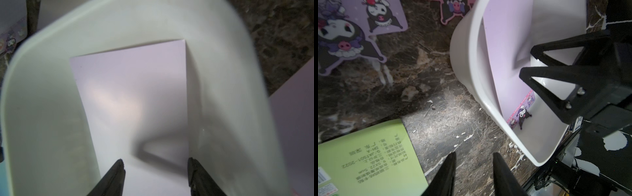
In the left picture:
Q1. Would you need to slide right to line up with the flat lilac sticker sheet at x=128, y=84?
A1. no

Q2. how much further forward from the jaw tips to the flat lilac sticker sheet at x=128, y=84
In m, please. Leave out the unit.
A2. 0.027

